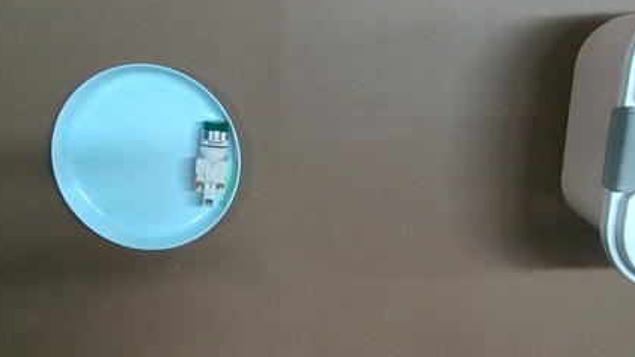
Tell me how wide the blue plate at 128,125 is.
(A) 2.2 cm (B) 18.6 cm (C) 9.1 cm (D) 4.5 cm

(B) 18.6 cm

